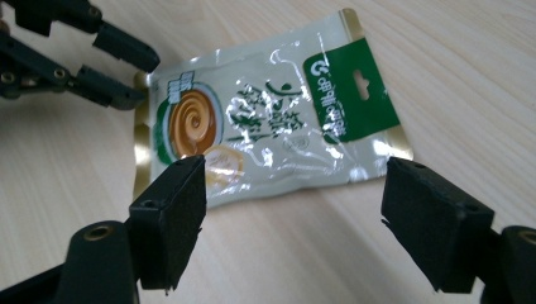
To pick up the packet at x=272, y=120, how wide is it across?
1: 86 mm
2: 174 mm
3: 714 mm
4: 353 mm
-> 2
What is the depth value of the packet at x=272, y=120?
1: 347 mm
2: 191 mm
-> 2
